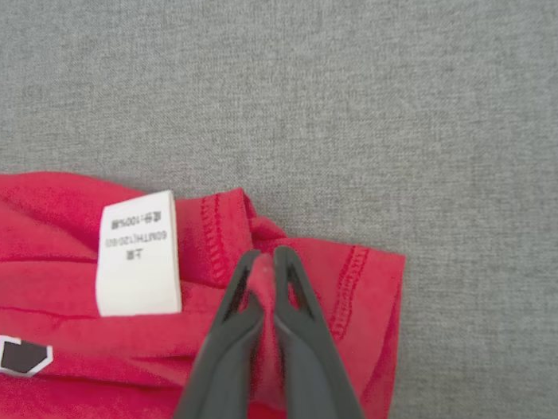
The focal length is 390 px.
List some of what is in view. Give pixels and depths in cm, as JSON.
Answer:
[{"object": "white label", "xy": [138, 258], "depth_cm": 10.1}]

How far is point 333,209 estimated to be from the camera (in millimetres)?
135

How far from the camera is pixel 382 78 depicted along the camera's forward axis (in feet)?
0.45

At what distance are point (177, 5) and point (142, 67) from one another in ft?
0.10

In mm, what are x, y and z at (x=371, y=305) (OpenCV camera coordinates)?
(29, 30, 123)

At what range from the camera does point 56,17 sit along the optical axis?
0.18m

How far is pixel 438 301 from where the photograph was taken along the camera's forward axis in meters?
0.12

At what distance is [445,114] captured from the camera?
132 mm

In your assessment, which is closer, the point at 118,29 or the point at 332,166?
the point at 332,166

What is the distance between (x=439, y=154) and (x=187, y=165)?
0.291 feet

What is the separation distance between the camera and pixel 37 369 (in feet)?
0.50

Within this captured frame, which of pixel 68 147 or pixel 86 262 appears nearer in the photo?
pixel 86 262

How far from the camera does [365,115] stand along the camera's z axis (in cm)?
13.7

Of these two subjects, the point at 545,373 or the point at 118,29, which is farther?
the point at 118,29

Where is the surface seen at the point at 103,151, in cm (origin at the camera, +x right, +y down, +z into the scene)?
(-7.1, -2.3, 15.8)

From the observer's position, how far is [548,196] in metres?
0.12

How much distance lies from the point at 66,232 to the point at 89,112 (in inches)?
2.12

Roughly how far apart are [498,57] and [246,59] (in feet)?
0.28
